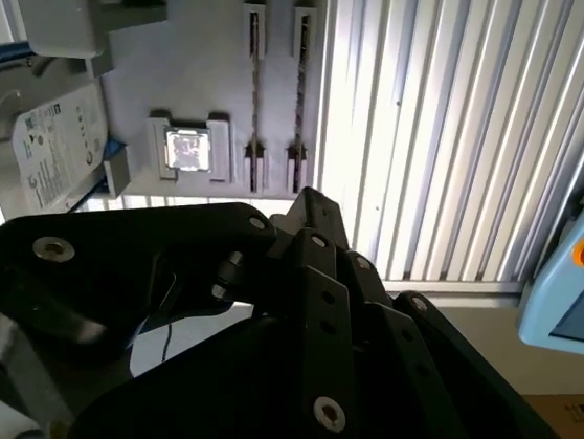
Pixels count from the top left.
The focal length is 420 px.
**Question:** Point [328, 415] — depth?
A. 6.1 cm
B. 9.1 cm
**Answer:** A.

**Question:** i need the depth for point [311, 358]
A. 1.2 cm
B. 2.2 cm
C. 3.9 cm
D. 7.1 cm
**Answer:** D.

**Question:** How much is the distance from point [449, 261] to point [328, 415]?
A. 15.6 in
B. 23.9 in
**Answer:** A.

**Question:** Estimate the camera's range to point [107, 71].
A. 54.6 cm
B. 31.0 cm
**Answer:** B.

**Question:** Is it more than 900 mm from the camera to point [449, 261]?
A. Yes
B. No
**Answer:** B.

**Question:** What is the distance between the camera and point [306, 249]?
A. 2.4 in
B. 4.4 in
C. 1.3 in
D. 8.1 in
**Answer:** B.

